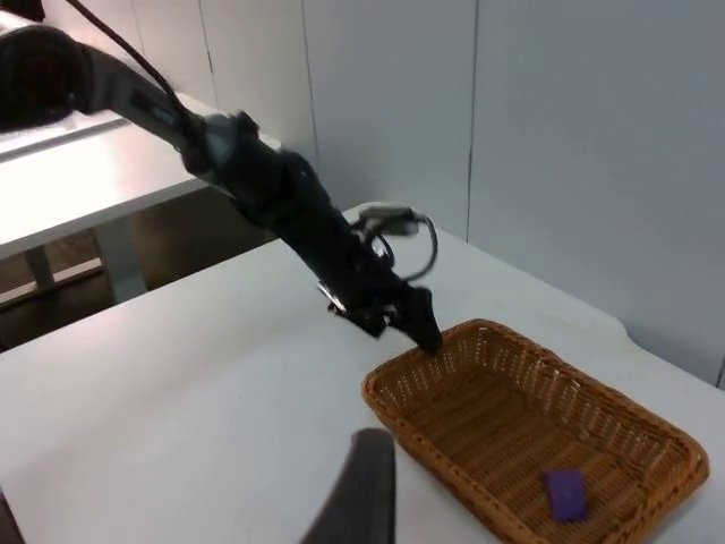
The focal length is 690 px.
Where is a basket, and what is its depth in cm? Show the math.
Location: (634, 453)
Endpoints: (389, 361), (656, 525)
Size in the image = √((656 − 389)² + (525 − 361)²) = 313 px
True size ≈ 29.8 cm
Distance = focal length × true size ÷ size in the image = 690 × 29.8 ÷ 313 = 65.7 cm
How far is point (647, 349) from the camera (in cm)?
88.3
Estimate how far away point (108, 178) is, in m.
1.300
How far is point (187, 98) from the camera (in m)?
1.692
